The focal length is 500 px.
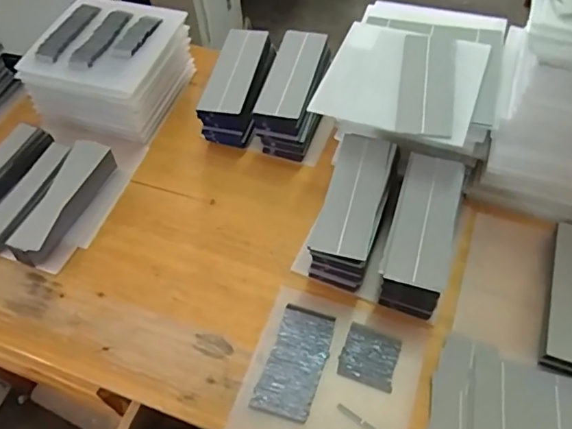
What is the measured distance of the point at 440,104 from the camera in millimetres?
504

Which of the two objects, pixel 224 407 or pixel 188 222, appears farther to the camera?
pixel 188 222

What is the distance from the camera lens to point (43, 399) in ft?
3.804

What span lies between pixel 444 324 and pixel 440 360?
0.040m

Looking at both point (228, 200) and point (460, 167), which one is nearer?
point (460, 167)

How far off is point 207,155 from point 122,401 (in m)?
0.309

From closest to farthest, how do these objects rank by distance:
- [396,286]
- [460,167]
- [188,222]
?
[396,286] < [460,167] < [188,222]

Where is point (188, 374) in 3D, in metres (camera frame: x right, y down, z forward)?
(-0.094, 0.154, 0.487)

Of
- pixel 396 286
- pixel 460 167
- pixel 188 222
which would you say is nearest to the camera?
pixel 396 286

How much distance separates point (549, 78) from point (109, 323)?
18.79 inches

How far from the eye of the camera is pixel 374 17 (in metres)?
0.610

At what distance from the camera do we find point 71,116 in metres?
0.652

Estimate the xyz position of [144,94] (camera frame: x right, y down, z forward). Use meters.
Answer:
(-0.172, -0.145, 0.618)

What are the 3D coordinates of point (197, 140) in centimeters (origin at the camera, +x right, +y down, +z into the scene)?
(-11.5, -9.6, 65.9)

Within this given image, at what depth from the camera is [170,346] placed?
0.503 metres

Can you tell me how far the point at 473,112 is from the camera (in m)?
0.492

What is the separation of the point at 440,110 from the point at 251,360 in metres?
0.308

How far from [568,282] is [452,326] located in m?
0.124

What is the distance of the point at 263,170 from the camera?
0.630 meters

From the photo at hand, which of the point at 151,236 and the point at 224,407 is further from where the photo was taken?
the point at 151,236

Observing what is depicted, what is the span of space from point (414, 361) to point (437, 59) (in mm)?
318

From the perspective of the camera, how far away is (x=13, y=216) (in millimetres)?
576

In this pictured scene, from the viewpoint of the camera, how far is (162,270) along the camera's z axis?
550 mm
